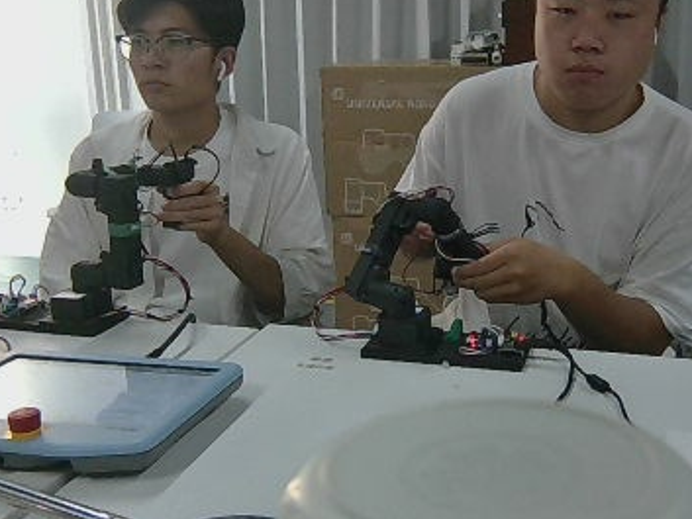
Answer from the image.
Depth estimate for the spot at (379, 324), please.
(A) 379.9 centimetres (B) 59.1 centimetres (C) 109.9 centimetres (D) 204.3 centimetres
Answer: C
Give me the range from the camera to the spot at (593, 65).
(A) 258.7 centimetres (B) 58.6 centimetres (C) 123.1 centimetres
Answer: C
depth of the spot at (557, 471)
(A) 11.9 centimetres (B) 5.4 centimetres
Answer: A
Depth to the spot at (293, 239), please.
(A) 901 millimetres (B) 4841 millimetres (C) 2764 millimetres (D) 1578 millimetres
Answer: D
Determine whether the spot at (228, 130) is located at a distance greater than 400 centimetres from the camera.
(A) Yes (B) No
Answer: B
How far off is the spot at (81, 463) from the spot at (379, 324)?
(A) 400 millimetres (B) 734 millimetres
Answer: A
